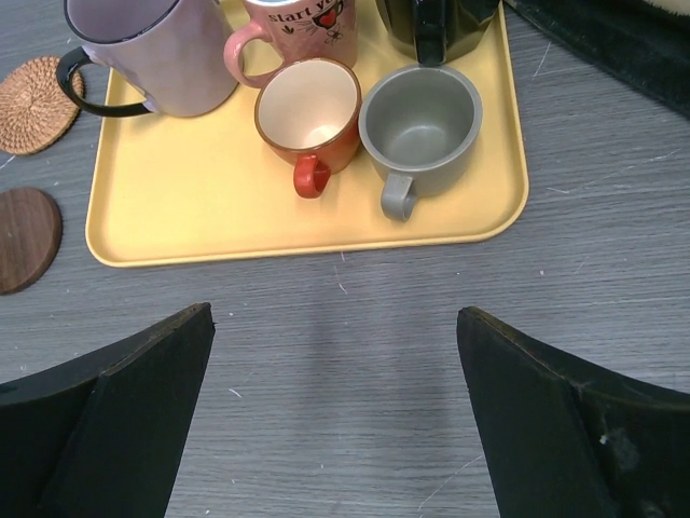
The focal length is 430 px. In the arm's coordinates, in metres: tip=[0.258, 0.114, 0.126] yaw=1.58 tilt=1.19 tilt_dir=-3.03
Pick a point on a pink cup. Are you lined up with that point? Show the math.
Pink cup: pixel (305, 29)
Spot straight below the gripper: (379, 349)
Gap right in the picture ≈ -0.027 m
Gap up in the picture ≈ 0.175 m
Picture right, in the arm's axes = (cos(yaw), sin(yaw)) = (cos(1.58), sin(1.58)) = (-0.009, 1.000)
Picture up, in the arm's axes = (-sin(yaw), cos(yaw)) = (-1.000, -0.009)
Move = gap right × picture right + gap up × picture up = -0.027 × (-0.009, 1.000) + 0.175 × (-1.000, -0.009) = (-0.175, -0.029) m
New position = tip + move = (0.258, 0.114) + (-0.175, -0.029) = (0.083, 0.085) m
Length of the move = √((-0.175)² + (-0.029)²) = 0.177 m
Lined up (within 0.02 m)? 0.177 ≥ 0.02, so no
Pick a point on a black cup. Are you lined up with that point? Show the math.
Black cup: pixel (435, 31)
Spot straight below the gripper: (379, 349)
Gap right in the picture ≈ 0.044 m
Gap up in the picture ≈ 0.141 m
Picture right, in the arm's axes = (cos(yaw), sin(yaw)) = (cos(1.58), sin(1.58)) = (-0.009, 1.000)
Picture up, in the arm's axes = (-sin(yaw), cos(yaw)) = (-1.000, -0.009)
Move = gap right × picture right + gap up × picture up = 0.044 × (-0.009, 1.000) + 0.141 × (-1.000, -0.009) = (-0.141, 0.043) m
New position = tip + move = (0.258, 0.114) + (-0.141, 0.043) = (0.117, 0.157) m
Length of the move = √((-0.141)² + 0.043²) = 0.147 m
Lined up (within 0.02 m)? 0.147 ≥ 0.02, so no
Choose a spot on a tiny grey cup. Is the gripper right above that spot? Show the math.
Tiny grey cup: pixel (421, 116)
Spot straight below the gripper: (379, 349)
Gap right in the picture ≈ 0.034 m
Gap up in the picture ≈ 0.141 m
Picture right, in the arm's axes = (cos(yaw), sin(yaw)) = (cos(1.58), sin(1.58)) = (-0.009, 1.000)
Picture up, in the arm's axes = (-sin(yaw), cos(yaw)) = (-1.000, -0.009)
Move = gap right × picture right + gap up × picture up = 0.034 × (-0.009, 1.000) + 0.141 × (-1.000, -0.009) = (-0.141, 0.033) m
New position = tip + move = (0.258, 0.114) + (-0.141, 0.033) = (0.117, 0.147) m
Length of the move = √((-0.141)² + 0.033²) = 0.145 m
Lined up (within 0.02 m)? 0.145 ≥ 0.02, so no
